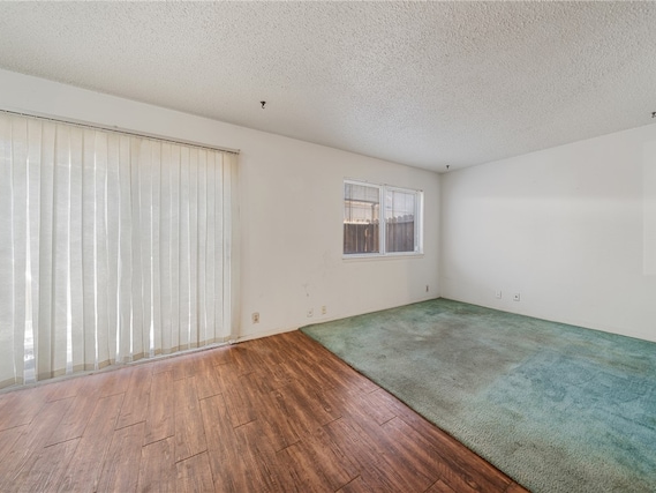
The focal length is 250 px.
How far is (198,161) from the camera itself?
2.79 metres

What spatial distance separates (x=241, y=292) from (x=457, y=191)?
4.16 m

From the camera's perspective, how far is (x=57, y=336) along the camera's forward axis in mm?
2273

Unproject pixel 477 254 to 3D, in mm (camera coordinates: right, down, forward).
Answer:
(2701, 144, 4355)

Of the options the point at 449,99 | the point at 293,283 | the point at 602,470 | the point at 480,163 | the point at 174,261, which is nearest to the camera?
the point at 602,470

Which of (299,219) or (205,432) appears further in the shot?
(299,219)

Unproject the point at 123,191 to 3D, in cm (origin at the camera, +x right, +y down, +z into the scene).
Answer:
(-187, -51, 246)

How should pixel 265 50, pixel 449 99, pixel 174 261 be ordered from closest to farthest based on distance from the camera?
pixel 265 50, pixel 449 99, pixel 174 261

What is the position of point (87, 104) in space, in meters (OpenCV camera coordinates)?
(-2.09, -1.24, 2.35)

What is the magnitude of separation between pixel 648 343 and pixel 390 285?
10.1 feet

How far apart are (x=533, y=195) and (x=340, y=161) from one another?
296 centimetres

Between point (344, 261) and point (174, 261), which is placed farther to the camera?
point (344, 261)

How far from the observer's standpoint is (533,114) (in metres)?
2.50

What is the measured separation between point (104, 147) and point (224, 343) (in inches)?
88.0

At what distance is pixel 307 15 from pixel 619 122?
3613 mm

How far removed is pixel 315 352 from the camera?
8.92 ft

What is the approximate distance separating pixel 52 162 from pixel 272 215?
1.90 m

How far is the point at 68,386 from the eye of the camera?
2201 mm

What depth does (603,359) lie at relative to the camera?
237cm

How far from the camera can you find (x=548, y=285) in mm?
3509

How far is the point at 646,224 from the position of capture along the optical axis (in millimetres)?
2718

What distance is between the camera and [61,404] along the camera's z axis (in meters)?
1.97

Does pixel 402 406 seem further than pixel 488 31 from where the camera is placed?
Yes
